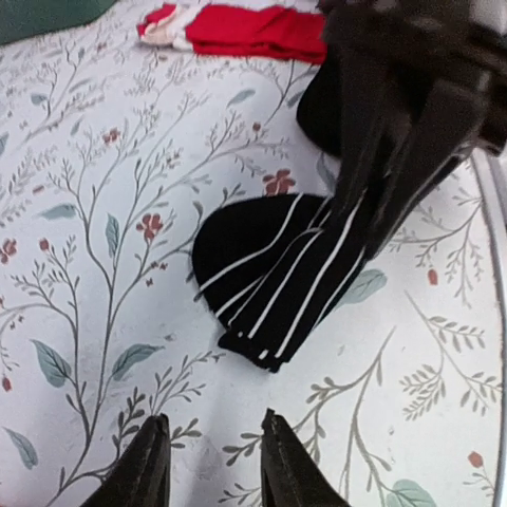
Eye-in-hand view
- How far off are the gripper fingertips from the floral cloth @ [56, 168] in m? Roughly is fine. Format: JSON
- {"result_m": 0.20}
